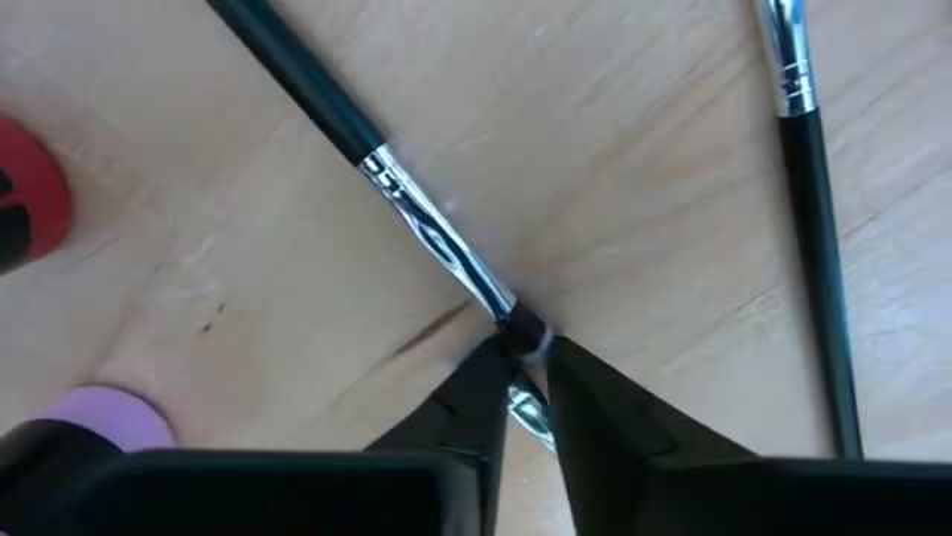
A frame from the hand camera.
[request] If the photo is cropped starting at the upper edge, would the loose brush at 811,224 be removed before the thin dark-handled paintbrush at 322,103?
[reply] No
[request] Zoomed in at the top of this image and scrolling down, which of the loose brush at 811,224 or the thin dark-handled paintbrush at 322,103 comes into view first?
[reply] The thin dark-handled paintbrush
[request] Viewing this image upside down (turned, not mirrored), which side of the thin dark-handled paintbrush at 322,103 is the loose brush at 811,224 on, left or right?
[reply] Left
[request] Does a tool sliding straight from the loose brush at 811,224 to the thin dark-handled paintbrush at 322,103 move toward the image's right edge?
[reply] No
